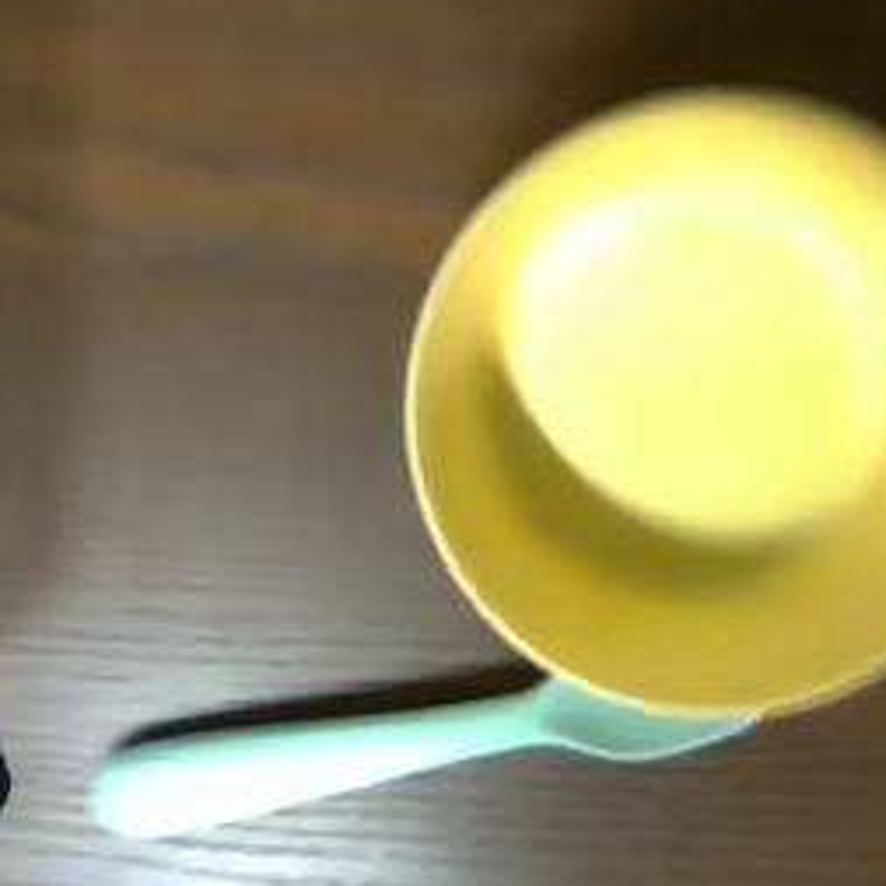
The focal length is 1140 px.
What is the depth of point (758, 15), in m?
0.253
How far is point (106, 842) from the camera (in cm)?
26.3
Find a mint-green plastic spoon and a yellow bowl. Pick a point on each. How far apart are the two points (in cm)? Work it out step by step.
Mint-green plastic spoon: pixel (187, 782), depth ≈ 25.6 cm
Yellow bowl: pixel (723, 372), depth ≈ 25.7 cm
Difference in the image plane ≈ 15.2 cm
Depth difference = 25.7 - 25.6 = 0.1 cm
Total distance = √(difference in the image plane² + depth difference²) = √(15.2² + 0.1²) = 15.2 cm
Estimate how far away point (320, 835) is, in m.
0.264
